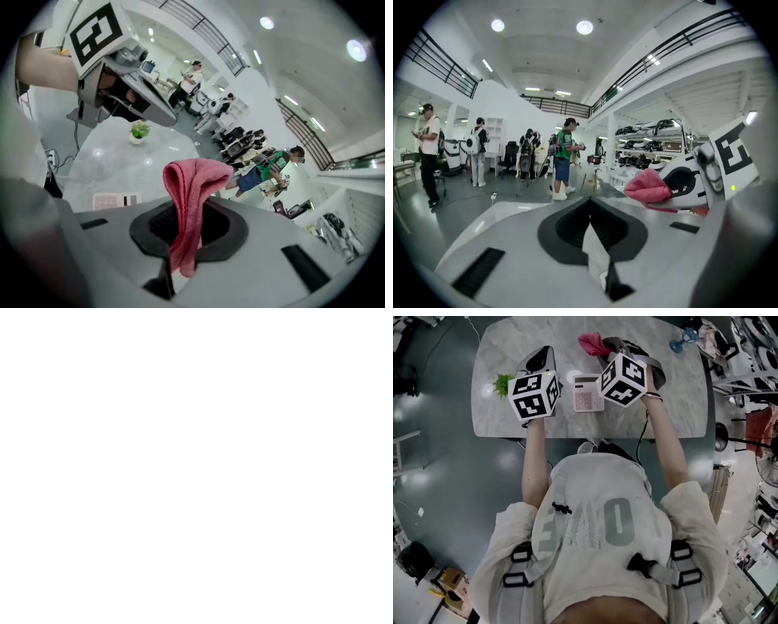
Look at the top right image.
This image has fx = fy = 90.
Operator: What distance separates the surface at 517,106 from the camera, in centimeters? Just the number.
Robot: 259
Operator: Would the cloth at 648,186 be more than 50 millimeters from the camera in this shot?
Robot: yes
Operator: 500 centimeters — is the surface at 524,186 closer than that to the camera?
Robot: yes
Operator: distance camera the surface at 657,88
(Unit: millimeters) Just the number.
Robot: 1303
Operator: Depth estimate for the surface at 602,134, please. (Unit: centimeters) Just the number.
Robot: 546
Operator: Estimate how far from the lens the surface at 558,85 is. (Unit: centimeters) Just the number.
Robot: 476
